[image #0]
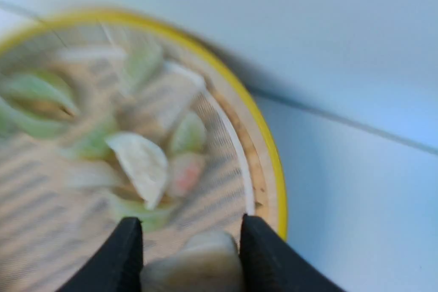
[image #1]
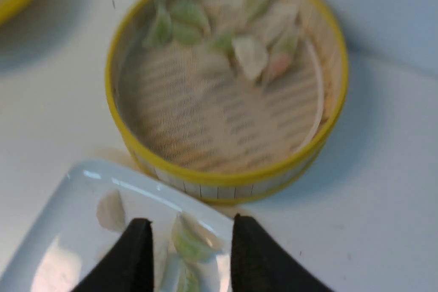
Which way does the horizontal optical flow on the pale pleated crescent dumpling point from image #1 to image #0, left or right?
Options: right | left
left
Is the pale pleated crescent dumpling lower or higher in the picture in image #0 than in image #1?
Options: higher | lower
lower
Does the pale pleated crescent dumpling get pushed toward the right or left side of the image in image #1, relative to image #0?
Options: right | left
right
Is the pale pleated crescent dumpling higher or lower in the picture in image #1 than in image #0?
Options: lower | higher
higher
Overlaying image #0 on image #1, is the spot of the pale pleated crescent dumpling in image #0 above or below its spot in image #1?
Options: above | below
below
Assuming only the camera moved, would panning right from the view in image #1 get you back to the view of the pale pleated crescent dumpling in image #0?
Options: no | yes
yes
